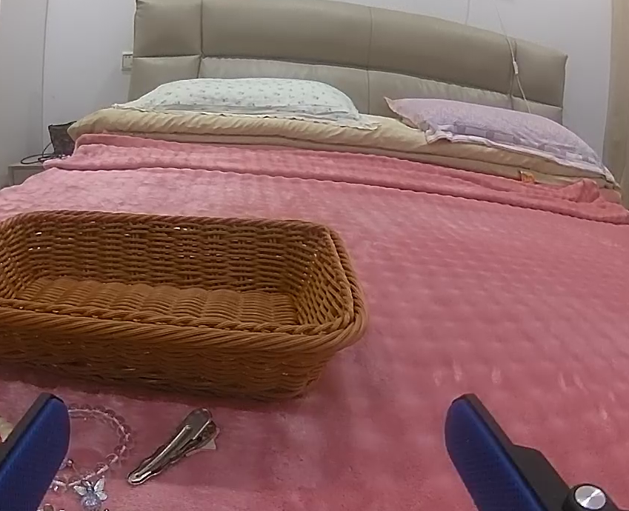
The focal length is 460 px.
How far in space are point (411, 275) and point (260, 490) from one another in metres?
0.34

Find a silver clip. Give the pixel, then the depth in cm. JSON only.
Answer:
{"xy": [175, 446], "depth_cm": 20.6}

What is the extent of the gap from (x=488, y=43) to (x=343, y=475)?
6.490 feet

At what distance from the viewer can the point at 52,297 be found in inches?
12.74

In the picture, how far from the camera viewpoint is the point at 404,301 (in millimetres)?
420

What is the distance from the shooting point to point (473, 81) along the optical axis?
175.9 cm

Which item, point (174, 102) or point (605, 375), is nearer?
point (605, 375)

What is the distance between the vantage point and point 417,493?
19.9 cm

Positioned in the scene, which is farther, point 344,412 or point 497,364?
point 497,364

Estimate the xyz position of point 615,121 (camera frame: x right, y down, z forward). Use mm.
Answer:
(1600, -708, 1952)

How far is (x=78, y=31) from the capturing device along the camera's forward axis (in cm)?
173.4

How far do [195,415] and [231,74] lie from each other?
164.2cm

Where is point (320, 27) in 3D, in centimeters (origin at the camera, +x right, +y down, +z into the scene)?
(4.3, -90.6, 165.7)

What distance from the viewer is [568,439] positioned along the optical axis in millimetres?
242

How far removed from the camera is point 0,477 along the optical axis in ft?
0.20

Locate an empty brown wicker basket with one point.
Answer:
[145,306]

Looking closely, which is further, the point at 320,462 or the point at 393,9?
the point at 393,9

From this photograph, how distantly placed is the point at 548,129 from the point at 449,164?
45.5 centimetres

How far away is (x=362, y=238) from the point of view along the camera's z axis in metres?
0.59
